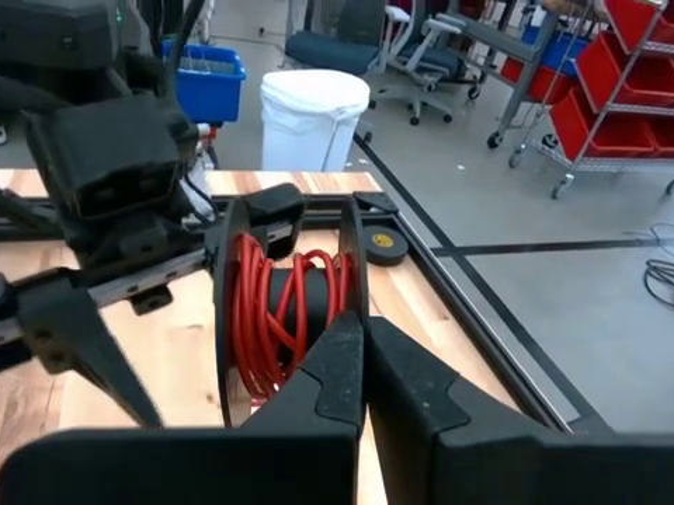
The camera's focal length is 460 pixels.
Depth check: is the small black reel @ (287, 312) in front of pixel (225, 72) from the camera's point of view?
Yes
For pixel (618, 455) and pixel (603, 295), which is farther from the camera?
Pixel (603, 295)
How far away from the viewer does pixel (659, 46) sit?
Around 2526 mm
What's the range from the camera to pixel (51, 371)?
Around 206 mm
Give me the range from the camera to pixel (120, 86).
Around 220 mm
What's the distance from my viewpoint to pixel (122, 345)?
Around 456 mm
